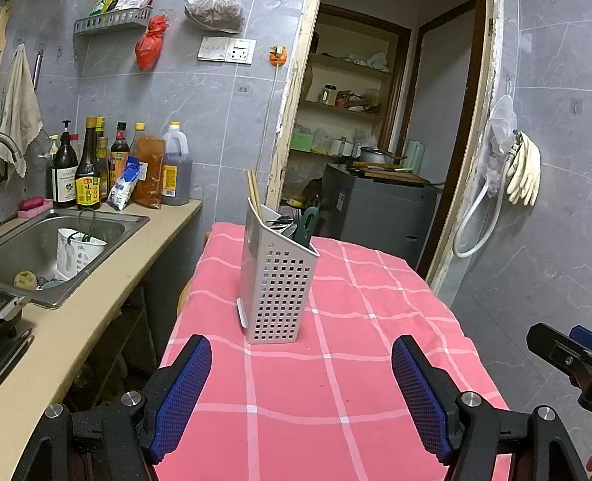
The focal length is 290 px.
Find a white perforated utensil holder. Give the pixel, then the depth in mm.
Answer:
[276,287], 338 mm

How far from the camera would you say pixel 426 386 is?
0.251 ft

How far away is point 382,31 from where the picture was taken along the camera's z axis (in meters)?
1.75

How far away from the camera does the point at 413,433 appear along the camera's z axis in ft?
0.84

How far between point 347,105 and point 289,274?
204.3cm

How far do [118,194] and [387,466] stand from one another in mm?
853

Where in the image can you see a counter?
[74, 336]

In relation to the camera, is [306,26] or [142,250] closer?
[142,250]

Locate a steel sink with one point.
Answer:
(50, 246)

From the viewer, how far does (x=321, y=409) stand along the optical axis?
11.05 inches

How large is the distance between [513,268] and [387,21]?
1.99 metres

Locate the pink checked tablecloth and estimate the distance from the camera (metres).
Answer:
[325,417], 0.270 metres

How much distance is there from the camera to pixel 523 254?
756 mm

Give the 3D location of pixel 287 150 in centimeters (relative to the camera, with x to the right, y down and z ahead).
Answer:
(-2.8, -29.5, 92.1)

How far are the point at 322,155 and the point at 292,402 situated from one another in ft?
6.79

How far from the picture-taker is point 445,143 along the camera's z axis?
4.523 feet

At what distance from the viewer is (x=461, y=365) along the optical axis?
374 mm

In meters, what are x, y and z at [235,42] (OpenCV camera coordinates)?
(-0.184, -0.611, 0.731)

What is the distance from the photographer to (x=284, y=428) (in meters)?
0.25

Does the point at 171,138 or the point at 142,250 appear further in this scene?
the point at 171,138

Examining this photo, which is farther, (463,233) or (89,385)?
(463,233)
